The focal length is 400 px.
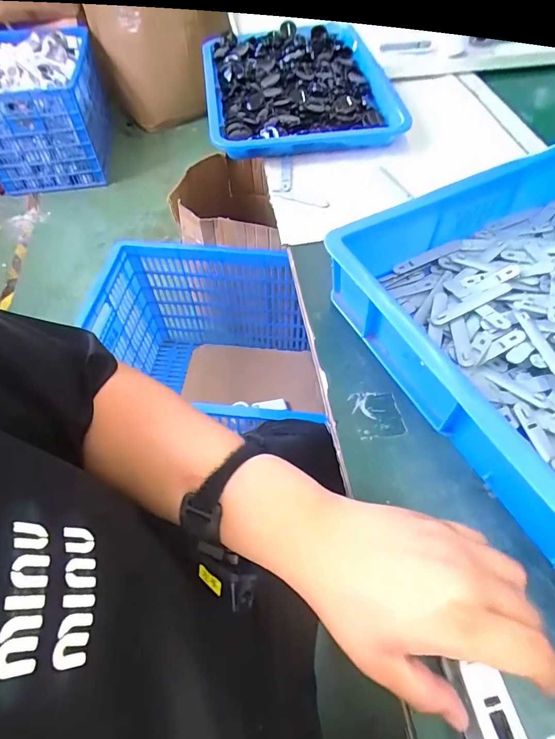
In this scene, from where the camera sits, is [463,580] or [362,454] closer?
[463,580]

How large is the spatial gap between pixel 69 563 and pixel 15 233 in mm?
1902

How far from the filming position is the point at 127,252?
1.07 m

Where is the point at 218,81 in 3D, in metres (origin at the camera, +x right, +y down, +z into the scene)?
(-0.115, -0.567, 0.787)

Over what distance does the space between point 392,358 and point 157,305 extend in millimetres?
991

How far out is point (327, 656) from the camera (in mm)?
836

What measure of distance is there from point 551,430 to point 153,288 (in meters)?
1.08

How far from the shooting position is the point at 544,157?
0.47 meters

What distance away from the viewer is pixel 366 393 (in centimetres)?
41.0

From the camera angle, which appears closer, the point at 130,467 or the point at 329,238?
the point at 130,467

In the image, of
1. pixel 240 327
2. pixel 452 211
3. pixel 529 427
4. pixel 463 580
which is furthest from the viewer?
pixel 240 327

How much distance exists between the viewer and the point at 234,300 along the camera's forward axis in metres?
1.21

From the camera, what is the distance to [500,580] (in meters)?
0.23

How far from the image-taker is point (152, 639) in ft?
0.74

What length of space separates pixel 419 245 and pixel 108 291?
80.9 centimetres

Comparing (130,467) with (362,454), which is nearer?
(130,467)

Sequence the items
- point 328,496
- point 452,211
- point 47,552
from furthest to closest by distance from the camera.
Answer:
point 452,211
point 328,496
point 47,552

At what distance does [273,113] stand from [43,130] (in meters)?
1.39

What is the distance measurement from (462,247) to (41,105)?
5.413ft

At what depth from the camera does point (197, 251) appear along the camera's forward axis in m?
1.06

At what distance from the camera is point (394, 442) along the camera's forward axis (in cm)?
38.0

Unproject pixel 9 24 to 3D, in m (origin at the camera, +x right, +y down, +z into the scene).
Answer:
(-1.078, -1.385, 1.606)

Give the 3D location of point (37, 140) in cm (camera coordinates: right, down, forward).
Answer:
(-97.4, -93.0, 162.5)
